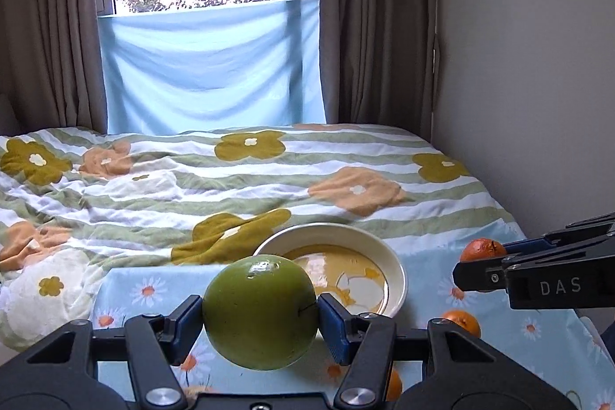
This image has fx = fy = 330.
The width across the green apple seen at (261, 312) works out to 4.9 cm.
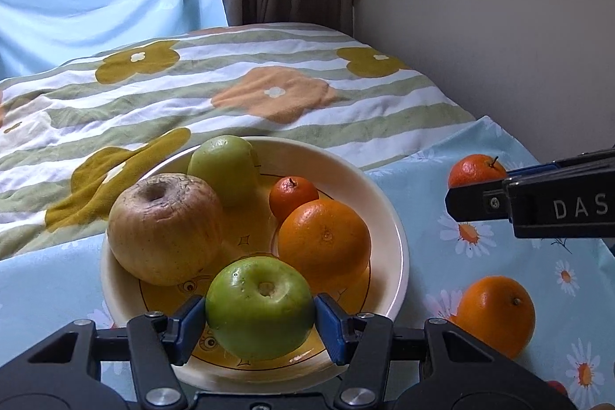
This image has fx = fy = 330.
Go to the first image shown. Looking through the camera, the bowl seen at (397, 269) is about 40.5 cm away.
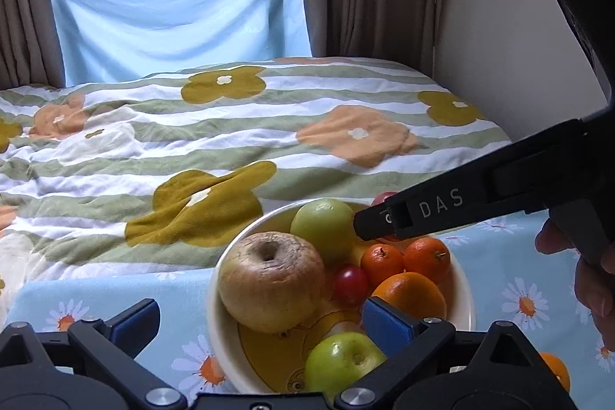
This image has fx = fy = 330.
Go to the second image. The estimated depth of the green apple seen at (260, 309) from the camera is 13.0 cm.
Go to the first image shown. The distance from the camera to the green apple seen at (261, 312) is 12.5 cm.
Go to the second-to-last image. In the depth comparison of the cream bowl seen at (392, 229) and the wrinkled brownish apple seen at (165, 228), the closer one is the wrinkled brownish apple.
